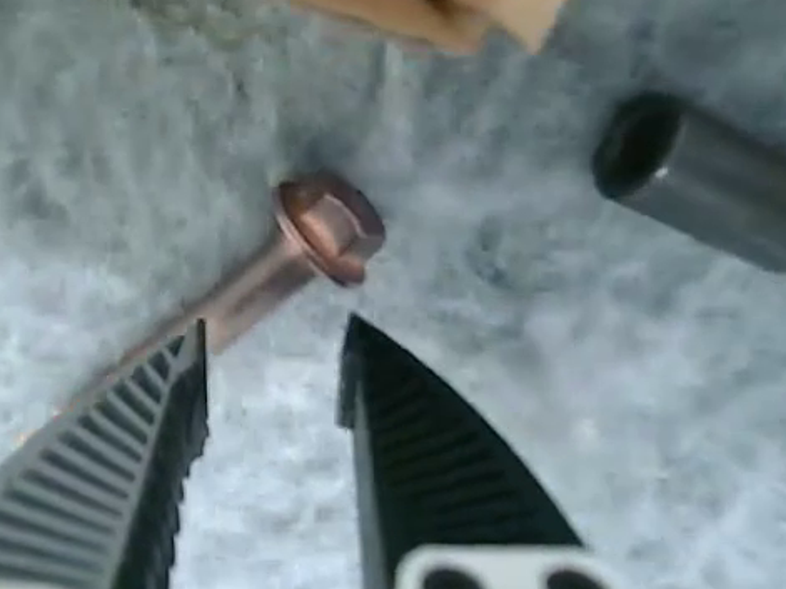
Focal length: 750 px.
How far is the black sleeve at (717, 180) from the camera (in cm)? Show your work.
True size ~ 1.8 cm
Endpoints: (692, 236), (741, 130)
Apparent size = sqrt((741 - 692)**2 + (236 - 130)**2) = 117 px
Depth = focal length * true size / apparent size = 750 * 1.8 / 117 = 11.5 cm
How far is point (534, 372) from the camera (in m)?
0.15
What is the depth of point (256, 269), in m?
0.13
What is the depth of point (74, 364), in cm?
14.5
